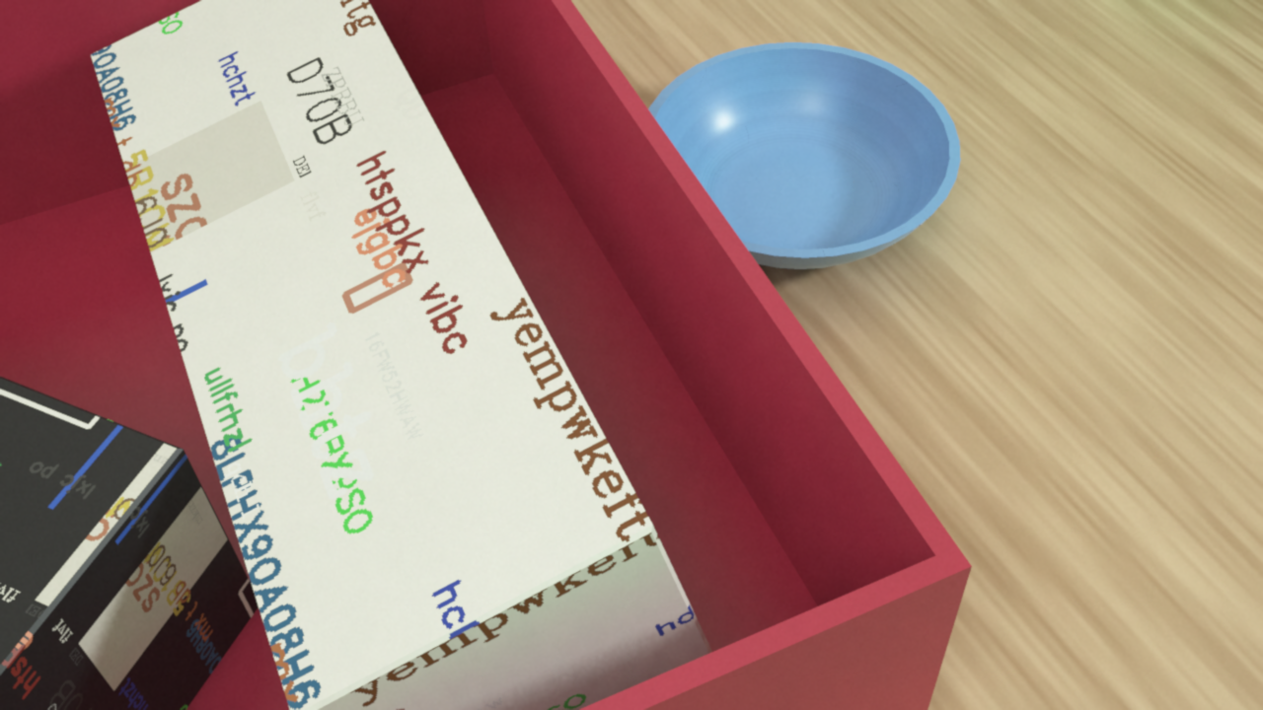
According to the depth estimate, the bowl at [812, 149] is 16 inches from the camera.
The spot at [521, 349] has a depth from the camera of 10 inches.
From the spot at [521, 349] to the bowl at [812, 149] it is 7 inches.
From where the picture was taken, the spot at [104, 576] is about 10 inches away.
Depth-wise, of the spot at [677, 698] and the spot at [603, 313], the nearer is the spot at [677, 698].
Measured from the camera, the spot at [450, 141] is 17 inches away.
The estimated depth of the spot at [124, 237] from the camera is 16 inches.
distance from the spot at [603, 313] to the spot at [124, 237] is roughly 6 inches
